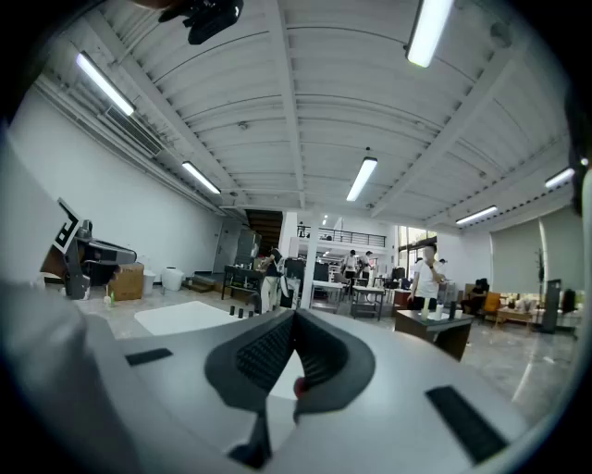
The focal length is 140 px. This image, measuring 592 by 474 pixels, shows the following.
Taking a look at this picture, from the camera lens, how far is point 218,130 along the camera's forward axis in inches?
60.21

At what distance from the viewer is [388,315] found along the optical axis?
2.919 meters

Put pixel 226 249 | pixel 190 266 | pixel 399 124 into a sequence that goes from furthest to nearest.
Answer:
pixel 226 249 > pixel 190 266 > pixel 399 124

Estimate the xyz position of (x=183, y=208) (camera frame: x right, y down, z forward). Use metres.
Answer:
(-3.007, -0.756, 3.057)

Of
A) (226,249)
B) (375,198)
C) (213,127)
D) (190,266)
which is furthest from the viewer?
(226,249)

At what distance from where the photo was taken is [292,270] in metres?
3.426

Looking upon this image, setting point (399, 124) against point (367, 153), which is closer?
point (399, 124)

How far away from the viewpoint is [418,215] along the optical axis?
10.143ft

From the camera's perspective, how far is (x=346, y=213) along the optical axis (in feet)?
11.314

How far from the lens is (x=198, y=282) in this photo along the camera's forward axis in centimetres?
339.9

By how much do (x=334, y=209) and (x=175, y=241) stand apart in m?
4.218

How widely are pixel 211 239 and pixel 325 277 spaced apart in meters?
3.853

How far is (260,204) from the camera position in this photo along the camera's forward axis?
3669mm

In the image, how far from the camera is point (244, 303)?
10.246 ft

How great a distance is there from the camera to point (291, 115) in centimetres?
119.0

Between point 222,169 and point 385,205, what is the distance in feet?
11.089

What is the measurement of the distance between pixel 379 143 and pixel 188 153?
3.077 m

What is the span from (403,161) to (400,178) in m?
0.404

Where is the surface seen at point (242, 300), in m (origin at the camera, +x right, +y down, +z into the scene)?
(-1.398, 1.622, 3.274)

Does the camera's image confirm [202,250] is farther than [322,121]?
Yes

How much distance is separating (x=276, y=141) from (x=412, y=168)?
2065mm

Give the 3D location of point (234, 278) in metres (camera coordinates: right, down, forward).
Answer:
(-1.684, 1.098, 3.479)

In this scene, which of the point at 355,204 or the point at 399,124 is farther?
the point at 355,204
